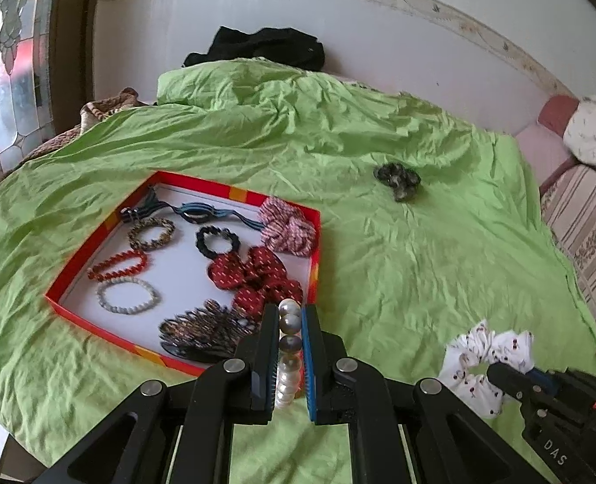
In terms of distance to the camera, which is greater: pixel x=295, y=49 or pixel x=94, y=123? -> Pixel x=295, y=49.
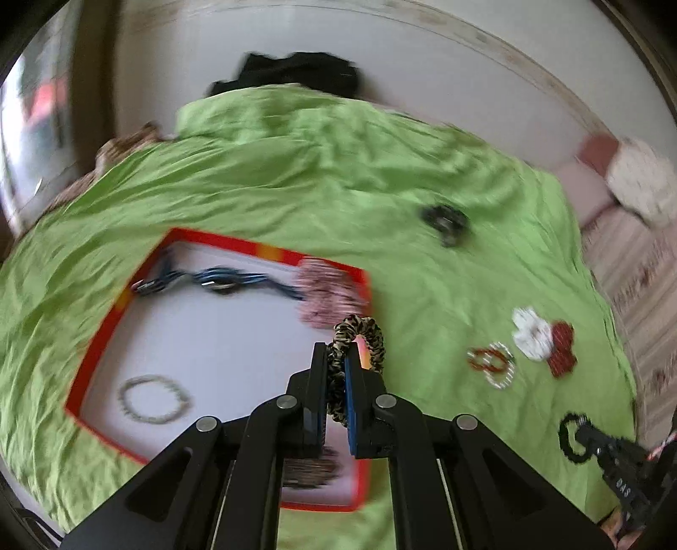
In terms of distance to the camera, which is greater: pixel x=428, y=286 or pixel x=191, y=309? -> Pixel x=428, y=286.
